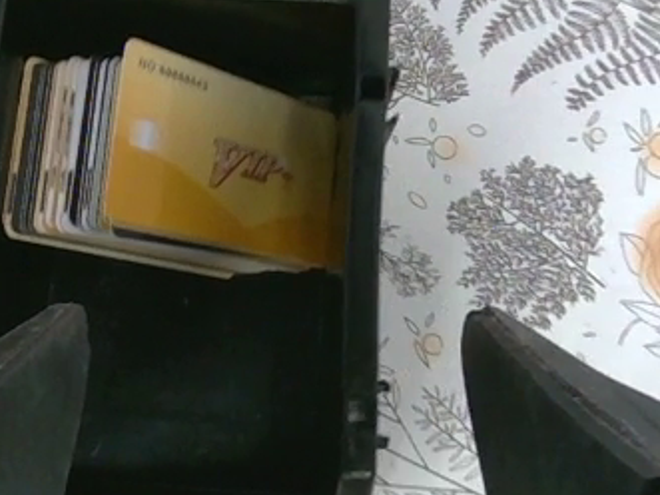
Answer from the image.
Prompt: How much more distant than the credit cards seen at x=192, y=160 is the surface at x=403, y=124?
Response: Something like 0.064 metres.

Prompt: Find the distance between the black square tray seen at x=22, y=10 and the camera.
Response: 0.243 metres or so.

Prompt: How far from the camera would you say the surface at x=655, y=328 is?
Response: About 0.316 metres from the camera.

Prompt: please estimate depth for the surface at x=519, y=70
Response: 0.329 metres, roughly.

Prompt: Is it the surface at x=611, y=160 or the surface at x=70, y=344 that's closer to the camera?
Response: The surface at x=70, y=344, it seems.

Prompt: Let me know the depth of the surface at x=525, y=230.
Response: Roughly 0.319 metres.

Prompt: Does the surface at x=202, y=48 fall at a range of less than 0.7 metres from the camera? Yes or no?
Response: yes

